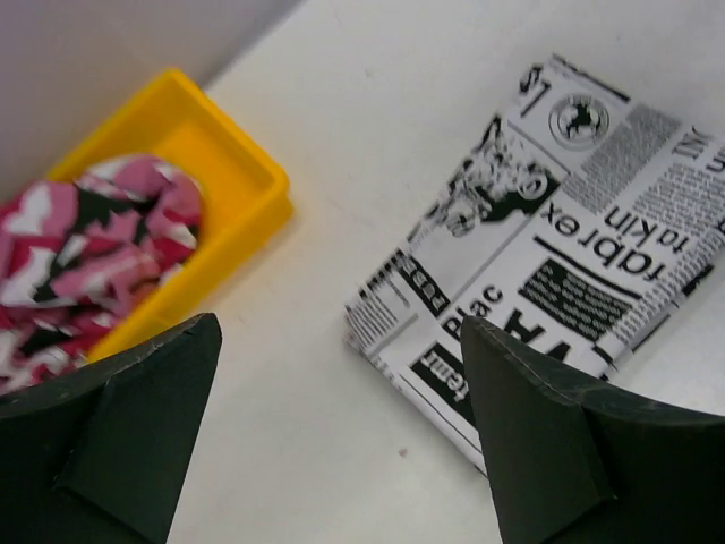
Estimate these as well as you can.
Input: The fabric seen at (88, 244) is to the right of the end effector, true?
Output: no
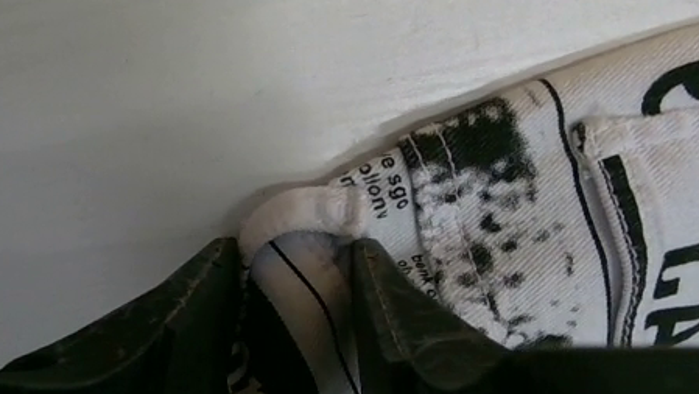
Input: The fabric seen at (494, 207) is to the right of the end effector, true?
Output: yes
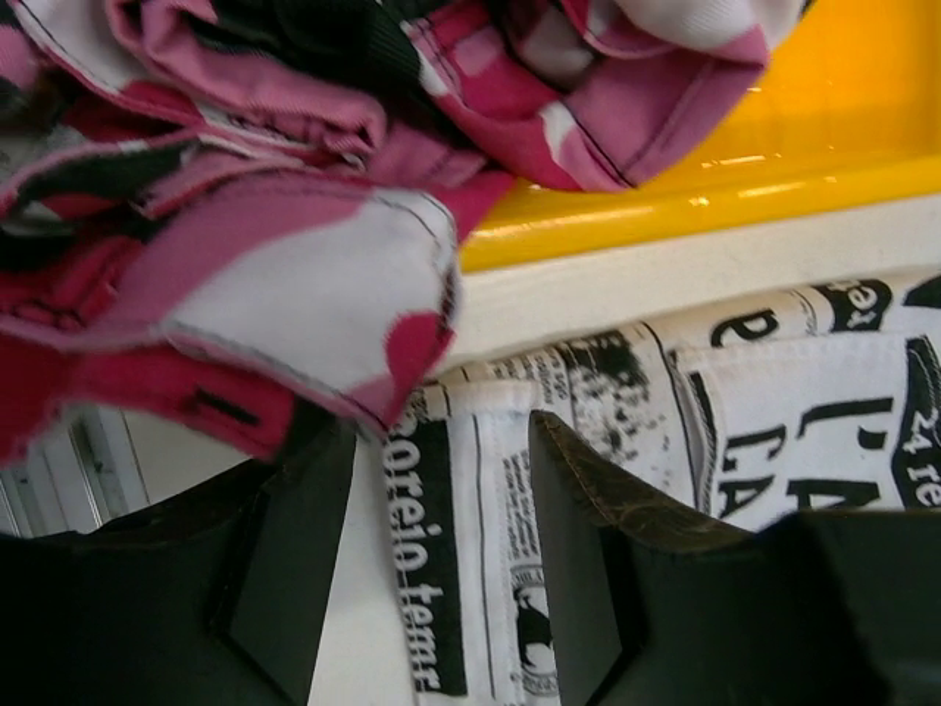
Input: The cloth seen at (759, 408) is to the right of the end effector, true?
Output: yes
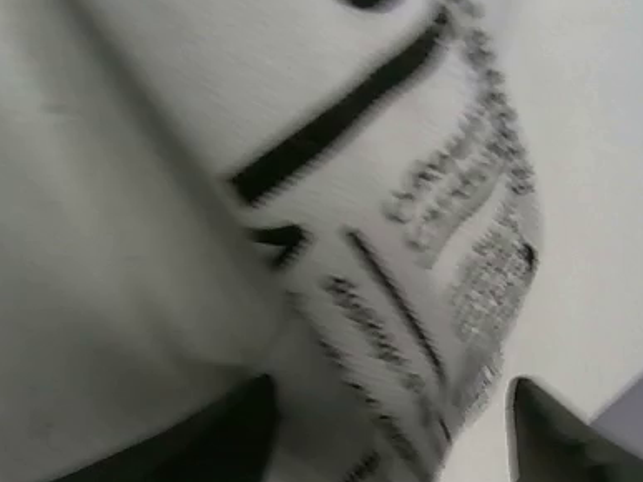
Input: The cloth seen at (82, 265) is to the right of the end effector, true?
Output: no
